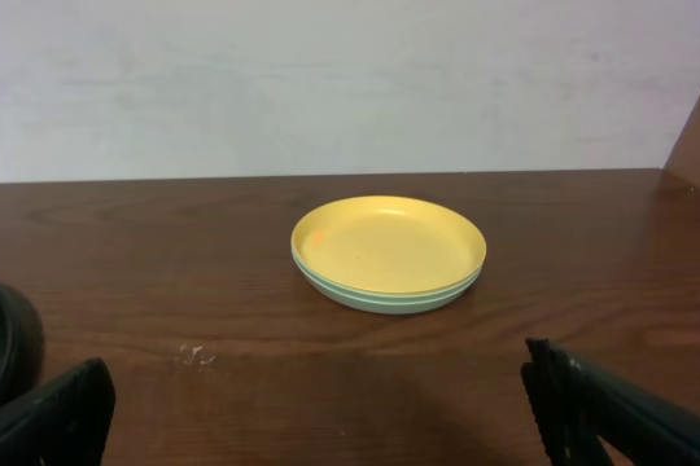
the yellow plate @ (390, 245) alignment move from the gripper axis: right 0.086 metres and down 0.127 metres
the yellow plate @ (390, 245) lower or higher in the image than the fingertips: higher
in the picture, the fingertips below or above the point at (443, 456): above
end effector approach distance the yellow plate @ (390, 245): 0.327 metres
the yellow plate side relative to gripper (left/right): right
